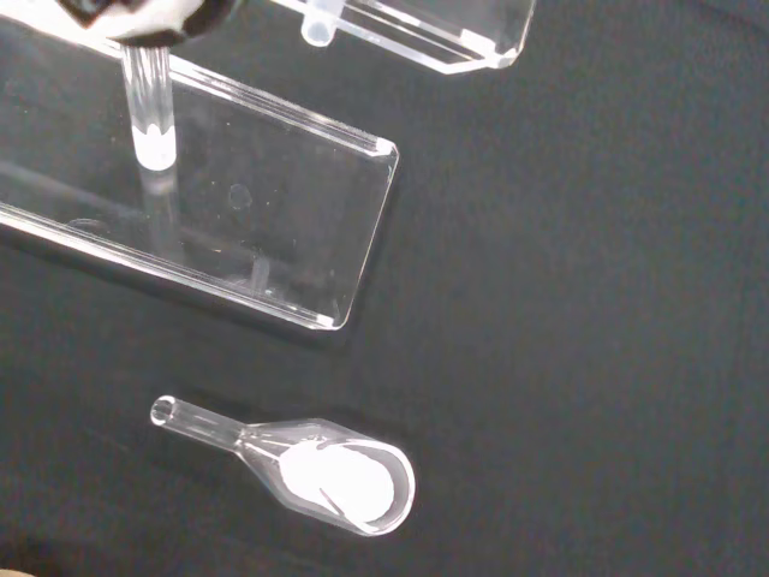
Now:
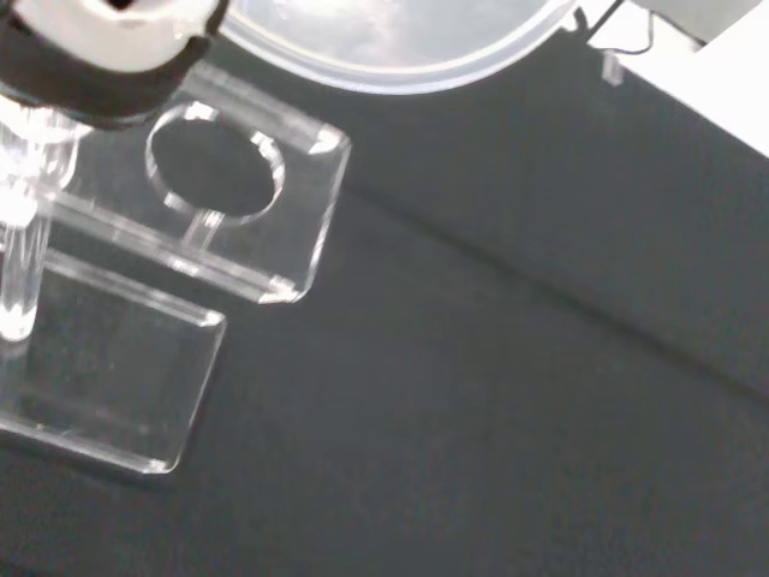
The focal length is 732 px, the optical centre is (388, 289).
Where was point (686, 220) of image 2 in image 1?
out of view
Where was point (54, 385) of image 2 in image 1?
[207, 225]
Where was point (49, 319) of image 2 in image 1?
[196, 146]
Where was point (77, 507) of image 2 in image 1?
[242, 367]
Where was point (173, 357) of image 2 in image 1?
[340, 194]
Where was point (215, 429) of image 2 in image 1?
[393, 280]
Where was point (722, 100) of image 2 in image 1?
out of view
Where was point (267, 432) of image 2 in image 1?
[454, 284]
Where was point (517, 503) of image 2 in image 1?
out of view
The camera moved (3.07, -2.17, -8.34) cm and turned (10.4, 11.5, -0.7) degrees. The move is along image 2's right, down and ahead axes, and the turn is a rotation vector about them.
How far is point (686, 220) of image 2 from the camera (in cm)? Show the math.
Match in image 1: out of view, so can't triangulate
Depth by eye ≈ 71.0 cm
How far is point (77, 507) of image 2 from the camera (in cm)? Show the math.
Match in image 1: (242, 367)
Lens distortion: small
Corrected for the turn = (242, 367) rotated by (-10.4, -11.5, 0.7) degrees = (69, 513)
Shift in x = 69 − 77 = -8 px, too small to triangulate
Depth by eye ≈ 35.8 cm
